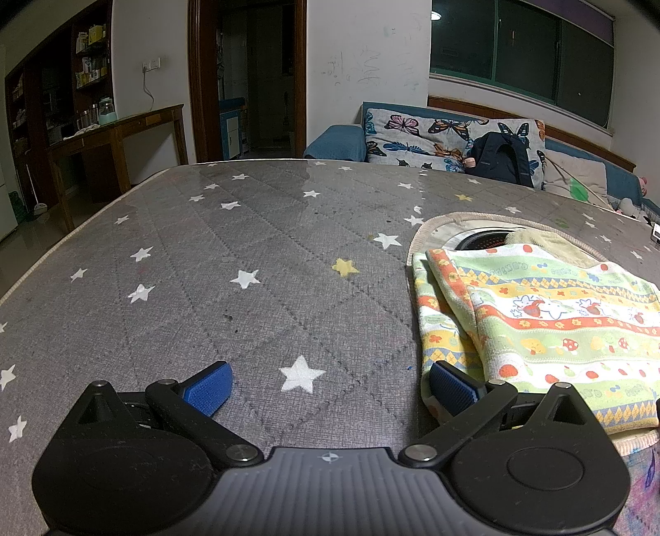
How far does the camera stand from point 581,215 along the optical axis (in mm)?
379

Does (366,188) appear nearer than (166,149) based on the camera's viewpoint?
Yes

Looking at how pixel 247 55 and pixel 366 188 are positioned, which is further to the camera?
pixel 247 55

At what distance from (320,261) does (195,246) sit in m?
0.119

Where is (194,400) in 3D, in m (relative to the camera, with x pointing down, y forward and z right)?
(0.042, 0.101, -0.051)

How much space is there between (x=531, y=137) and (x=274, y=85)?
2862mm

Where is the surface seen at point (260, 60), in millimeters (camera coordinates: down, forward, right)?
(-2725, 2864, -858)

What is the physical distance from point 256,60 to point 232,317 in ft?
12.906

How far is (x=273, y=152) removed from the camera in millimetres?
2953

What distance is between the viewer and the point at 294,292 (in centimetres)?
20.8

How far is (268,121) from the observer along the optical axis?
3.148 meters

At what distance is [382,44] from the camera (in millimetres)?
1379

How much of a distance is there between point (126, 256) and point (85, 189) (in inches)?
125.88

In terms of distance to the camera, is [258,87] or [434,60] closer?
[434,60]

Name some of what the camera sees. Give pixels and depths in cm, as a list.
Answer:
- round mat [437, 231]: 28.4 cm
- table [248, 289]: 21.1 cm

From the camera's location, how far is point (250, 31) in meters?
2.644

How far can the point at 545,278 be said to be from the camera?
0.626ft

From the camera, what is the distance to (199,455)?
0.184 feet
